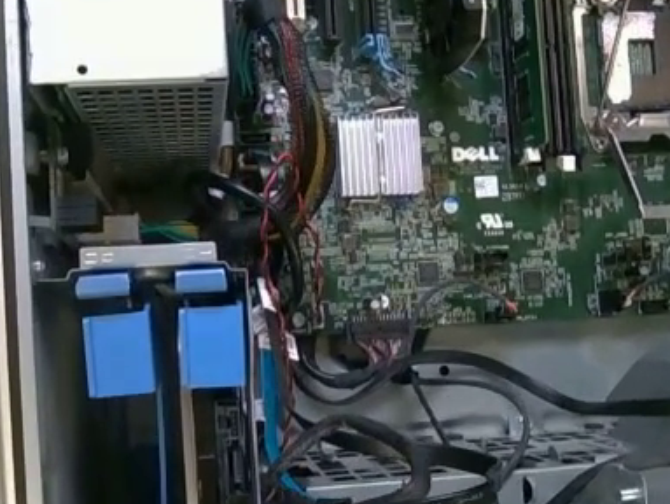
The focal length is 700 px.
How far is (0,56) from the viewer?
205mm

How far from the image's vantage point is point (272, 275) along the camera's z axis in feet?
1.062

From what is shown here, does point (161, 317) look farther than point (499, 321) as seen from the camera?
No

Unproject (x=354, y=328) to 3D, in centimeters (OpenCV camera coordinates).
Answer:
(0.9, 4.0, 36.6)

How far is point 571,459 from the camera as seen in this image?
318 millimetres

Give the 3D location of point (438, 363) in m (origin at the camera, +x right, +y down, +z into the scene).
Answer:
(0.054, 0.060, 0.375)

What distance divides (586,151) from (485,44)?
81mm

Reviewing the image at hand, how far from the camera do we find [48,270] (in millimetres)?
215

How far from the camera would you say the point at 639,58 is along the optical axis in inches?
16.60

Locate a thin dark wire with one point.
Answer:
(390, 494)

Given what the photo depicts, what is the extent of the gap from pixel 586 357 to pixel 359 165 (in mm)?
171

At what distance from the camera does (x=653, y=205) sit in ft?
1.361

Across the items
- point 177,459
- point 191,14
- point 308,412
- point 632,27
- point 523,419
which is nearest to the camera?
point 191,14

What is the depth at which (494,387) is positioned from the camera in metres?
0.390

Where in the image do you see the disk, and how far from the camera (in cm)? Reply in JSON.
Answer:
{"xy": [224, 476], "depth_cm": 22.2}

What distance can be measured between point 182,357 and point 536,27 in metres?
0.266

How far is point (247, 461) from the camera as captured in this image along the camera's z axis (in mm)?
225

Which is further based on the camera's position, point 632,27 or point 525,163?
point 632,27

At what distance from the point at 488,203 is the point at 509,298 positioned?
0.053 metres
